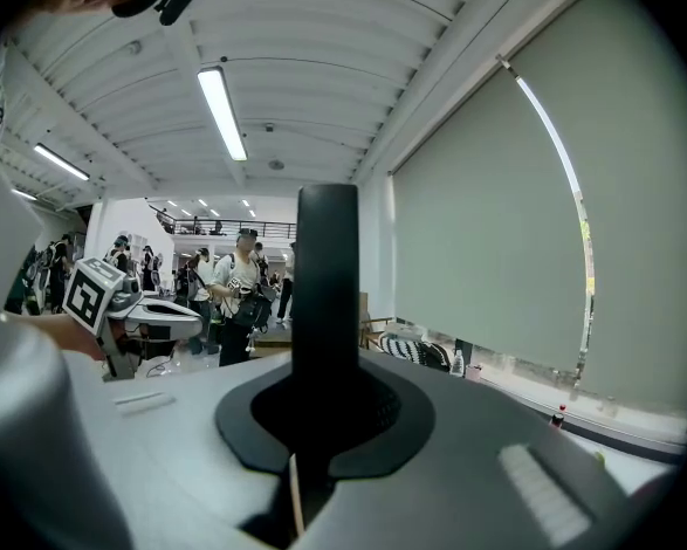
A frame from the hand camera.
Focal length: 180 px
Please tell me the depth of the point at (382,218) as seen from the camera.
210.9 cm
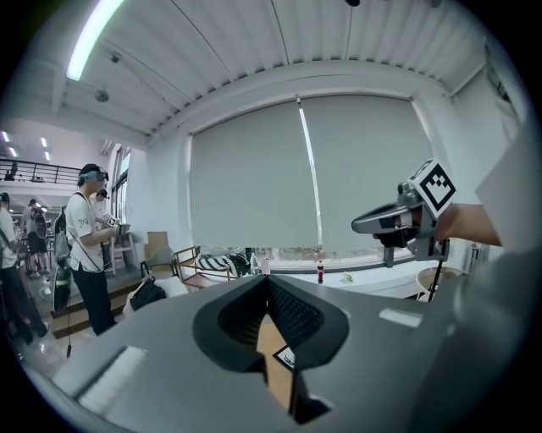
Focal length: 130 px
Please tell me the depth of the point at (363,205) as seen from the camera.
115.6 cm
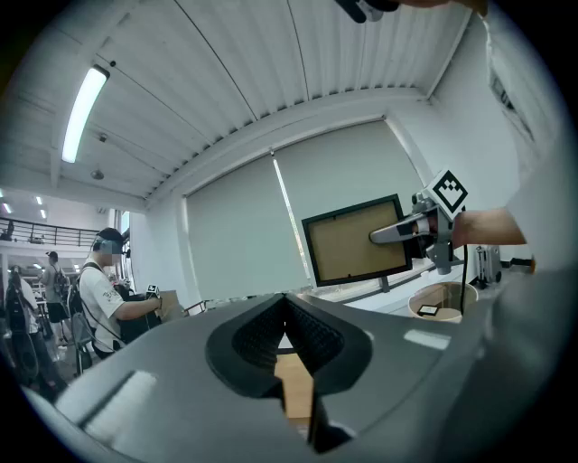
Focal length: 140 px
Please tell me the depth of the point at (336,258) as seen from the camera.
25.6 cm
